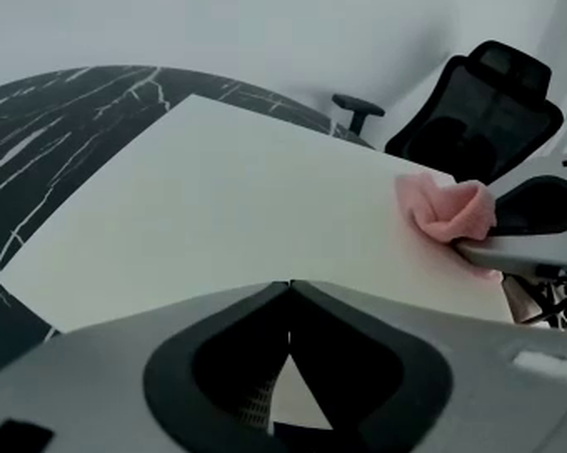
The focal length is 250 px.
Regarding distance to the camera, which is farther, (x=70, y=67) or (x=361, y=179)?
(x=70, y=67)

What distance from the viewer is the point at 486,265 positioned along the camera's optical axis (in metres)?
0.154

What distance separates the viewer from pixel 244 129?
22.3 centimetres

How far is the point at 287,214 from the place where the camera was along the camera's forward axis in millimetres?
174

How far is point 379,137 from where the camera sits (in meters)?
1.058

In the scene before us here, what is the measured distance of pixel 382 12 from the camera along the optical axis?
60.0 cm

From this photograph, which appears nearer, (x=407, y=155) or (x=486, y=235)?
(x=486, y=235)

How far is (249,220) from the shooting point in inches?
6.45

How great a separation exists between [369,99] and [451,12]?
0.505 metres

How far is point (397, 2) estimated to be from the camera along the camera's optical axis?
576 millimetres

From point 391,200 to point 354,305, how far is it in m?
0.137

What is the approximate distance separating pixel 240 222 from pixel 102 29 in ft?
2.507

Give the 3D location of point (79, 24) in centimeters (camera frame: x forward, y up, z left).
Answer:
(42.8, 50.8, 58.2)

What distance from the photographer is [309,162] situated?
21.3cm

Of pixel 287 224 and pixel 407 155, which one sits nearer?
pixel 287 224

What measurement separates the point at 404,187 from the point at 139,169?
216mm

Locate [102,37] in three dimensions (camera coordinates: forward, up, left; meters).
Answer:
(0.481, 0.491, 0.524)
